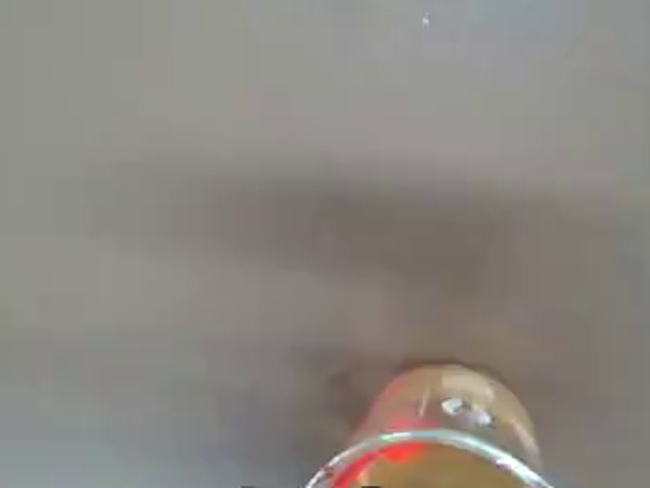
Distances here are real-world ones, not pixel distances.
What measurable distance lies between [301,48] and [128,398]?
15.5 centimetres

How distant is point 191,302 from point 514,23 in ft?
0.51

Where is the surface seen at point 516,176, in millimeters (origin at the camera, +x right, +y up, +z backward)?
(69, 24, -259)

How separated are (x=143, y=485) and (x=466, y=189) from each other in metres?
0.18

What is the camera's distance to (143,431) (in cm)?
29.6

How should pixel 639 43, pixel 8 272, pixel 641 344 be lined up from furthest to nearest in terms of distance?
1. pixel 8 272
2. pixel 641 344
3. pixel 639 43

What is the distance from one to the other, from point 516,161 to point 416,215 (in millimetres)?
41

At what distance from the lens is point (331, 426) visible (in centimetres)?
28.6

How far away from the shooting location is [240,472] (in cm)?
29.5

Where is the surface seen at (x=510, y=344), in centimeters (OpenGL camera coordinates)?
(7.2, -3.9, -27.2)

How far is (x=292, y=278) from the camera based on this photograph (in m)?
0.28

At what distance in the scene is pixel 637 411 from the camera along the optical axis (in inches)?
10.71

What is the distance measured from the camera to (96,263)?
283 mm

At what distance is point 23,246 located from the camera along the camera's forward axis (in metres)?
0.28

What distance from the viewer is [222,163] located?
269 millimetres

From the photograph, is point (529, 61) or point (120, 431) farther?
point (120, 431)

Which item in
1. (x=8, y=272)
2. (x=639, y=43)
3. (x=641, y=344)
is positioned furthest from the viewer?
(x=8, y=272)

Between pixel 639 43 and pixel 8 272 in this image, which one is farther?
pixel 8 272

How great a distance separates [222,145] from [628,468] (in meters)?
0.20

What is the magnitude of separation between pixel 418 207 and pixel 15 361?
0.18 metres

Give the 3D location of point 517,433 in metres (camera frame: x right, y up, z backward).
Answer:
(0.067, -0.066, -0.242)

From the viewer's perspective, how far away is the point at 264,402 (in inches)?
11.31

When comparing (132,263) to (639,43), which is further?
(132,263)
